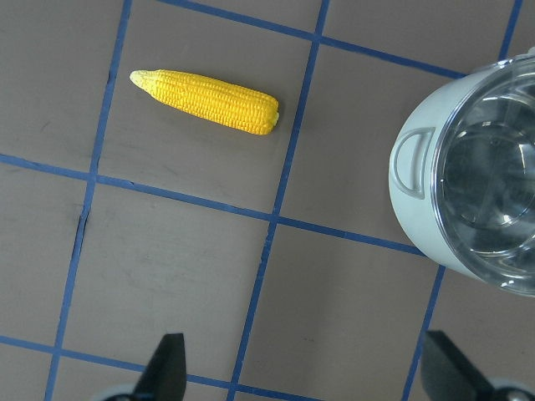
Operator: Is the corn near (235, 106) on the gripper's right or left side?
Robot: left
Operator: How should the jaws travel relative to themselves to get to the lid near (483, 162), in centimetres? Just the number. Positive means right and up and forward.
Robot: [25.3, 7.2, 32.8]
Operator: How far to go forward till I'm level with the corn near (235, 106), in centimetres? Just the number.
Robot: 30.7
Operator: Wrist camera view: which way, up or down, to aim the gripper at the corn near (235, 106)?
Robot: up
